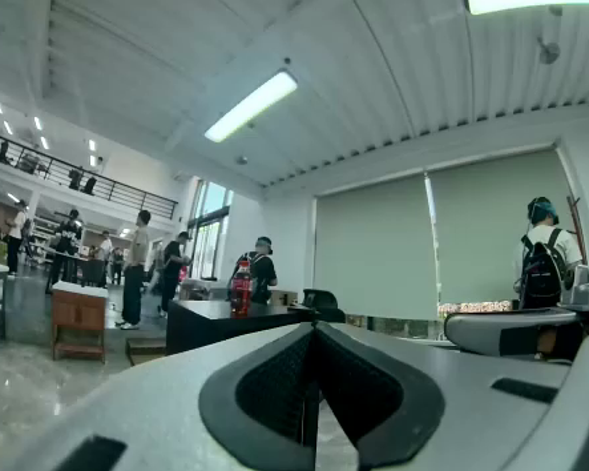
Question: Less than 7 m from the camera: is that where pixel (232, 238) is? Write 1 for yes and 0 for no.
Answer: 1

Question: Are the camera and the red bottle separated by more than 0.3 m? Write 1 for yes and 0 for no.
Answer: 1

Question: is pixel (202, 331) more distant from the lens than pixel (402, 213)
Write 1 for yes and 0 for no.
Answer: 0

